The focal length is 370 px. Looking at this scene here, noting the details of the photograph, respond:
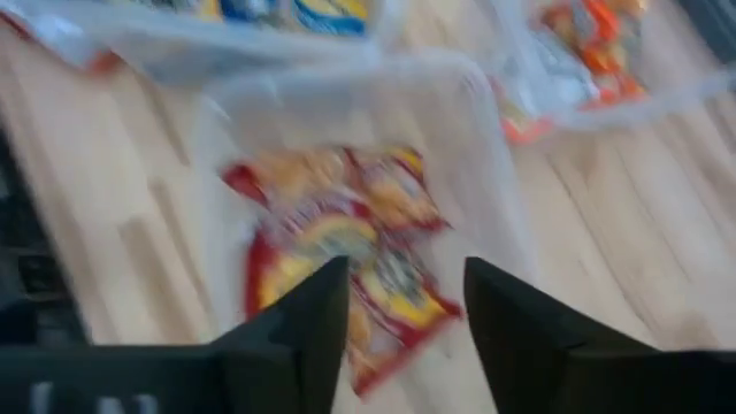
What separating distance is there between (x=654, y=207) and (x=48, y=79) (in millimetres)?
604

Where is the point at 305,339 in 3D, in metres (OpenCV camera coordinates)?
(-0.011, 0.022, 0.062)

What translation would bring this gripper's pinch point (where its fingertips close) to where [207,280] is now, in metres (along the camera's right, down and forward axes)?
(-0.158, 0.046, 0.227)

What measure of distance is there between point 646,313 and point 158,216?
0.464 meters

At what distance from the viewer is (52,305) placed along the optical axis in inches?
12.67

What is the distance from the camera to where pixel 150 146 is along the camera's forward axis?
1.152 ft

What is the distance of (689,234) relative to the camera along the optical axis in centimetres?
36.1

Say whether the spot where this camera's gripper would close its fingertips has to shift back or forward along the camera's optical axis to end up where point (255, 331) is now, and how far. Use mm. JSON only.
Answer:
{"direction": "back", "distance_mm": 46}

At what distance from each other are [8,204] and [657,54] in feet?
2.161

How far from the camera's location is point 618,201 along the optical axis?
36.4 centimetres

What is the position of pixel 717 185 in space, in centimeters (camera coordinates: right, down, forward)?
(34.8, -2.3, 37.1)

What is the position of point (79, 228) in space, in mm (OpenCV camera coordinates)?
(-265, 18, 336)

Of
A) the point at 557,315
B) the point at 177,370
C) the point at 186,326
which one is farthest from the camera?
the point at 186,326

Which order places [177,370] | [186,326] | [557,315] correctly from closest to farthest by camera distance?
[177,370] < [557,315] < [186,326]

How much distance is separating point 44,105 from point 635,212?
580 millimetres

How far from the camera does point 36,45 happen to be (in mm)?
361

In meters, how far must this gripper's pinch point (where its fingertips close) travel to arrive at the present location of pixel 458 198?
0.259

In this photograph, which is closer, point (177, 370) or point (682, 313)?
point (177, 370)

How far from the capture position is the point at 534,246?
352mm

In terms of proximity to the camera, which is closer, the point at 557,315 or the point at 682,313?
the point at 557,315

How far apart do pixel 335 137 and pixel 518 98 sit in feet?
0.622

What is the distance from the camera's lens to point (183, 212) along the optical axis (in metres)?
0.344

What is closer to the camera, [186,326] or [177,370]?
[177,370]

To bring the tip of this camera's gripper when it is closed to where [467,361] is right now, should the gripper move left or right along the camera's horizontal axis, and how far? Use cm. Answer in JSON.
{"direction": "right", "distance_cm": 7.6}

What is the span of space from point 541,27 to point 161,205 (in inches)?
16.61

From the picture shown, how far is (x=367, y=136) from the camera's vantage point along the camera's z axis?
1.189ft

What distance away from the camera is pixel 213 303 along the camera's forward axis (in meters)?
0.333
